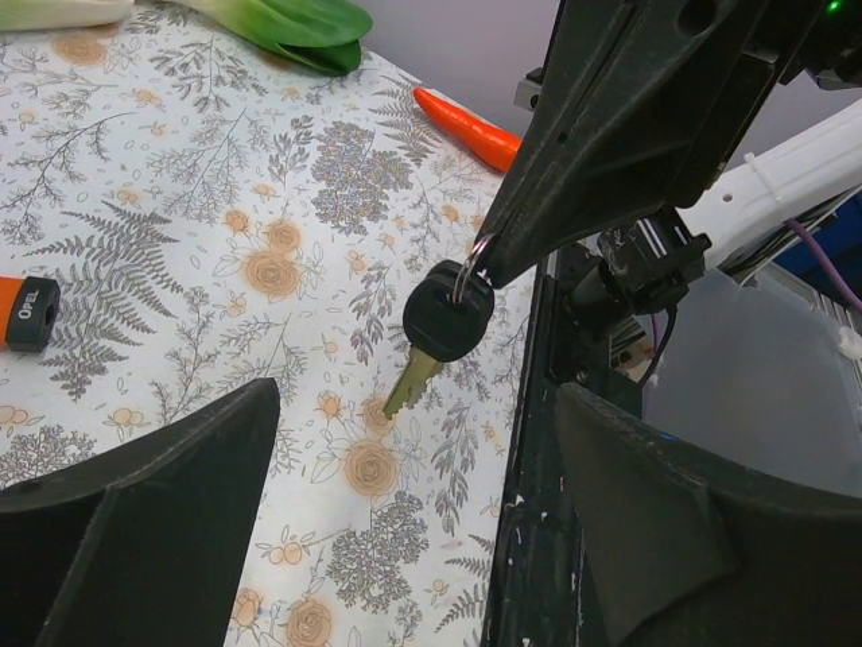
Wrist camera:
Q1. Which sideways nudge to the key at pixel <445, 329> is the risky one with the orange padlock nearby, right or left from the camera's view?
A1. left

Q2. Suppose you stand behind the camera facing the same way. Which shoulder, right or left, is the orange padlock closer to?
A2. left

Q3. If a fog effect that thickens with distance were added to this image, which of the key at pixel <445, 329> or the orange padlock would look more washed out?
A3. the orange padlock

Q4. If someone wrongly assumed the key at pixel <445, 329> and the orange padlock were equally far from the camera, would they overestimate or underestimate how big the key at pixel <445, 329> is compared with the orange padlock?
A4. overestimate

